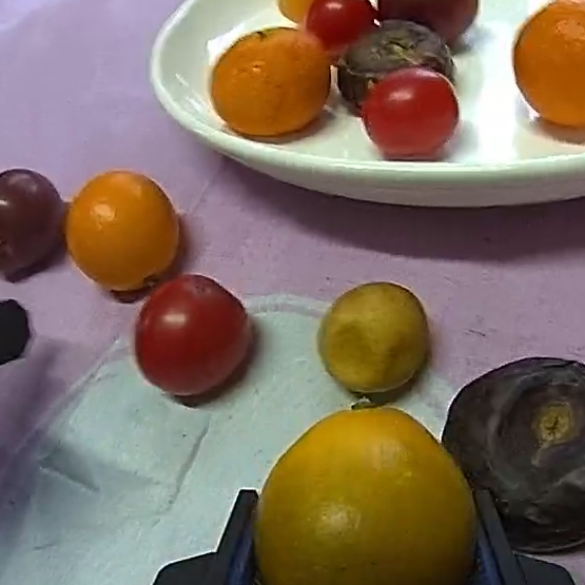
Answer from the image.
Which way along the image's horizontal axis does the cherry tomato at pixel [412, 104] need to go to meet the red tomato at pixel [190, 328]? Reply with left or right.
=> Left
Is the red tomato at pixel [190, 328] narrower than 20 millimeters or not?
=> Nope
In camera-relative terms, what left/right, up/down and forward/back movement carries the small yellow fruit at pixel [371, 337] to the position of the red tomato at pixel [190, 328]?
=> Left 46 millimeters / up 3 millimeters / forward 8 millimeters
